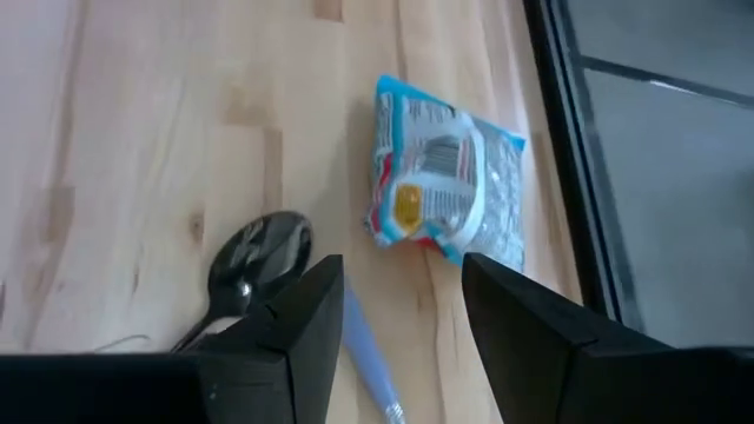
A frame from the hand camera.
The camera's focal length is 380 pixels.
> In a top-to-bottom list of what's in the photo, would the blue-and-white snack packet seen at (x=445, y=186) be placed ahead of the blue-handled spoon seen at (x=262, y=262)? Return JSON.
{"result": "yes"}
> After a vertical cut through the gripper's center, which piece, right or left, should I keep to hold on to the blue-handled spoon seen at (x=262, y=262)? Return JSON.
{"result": "left"}
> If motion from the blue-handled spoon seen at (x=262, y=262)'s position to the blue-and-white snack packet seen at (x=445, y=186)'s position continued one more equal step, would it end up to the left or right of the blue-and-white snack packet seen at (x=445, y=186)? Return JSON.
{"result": "right"}
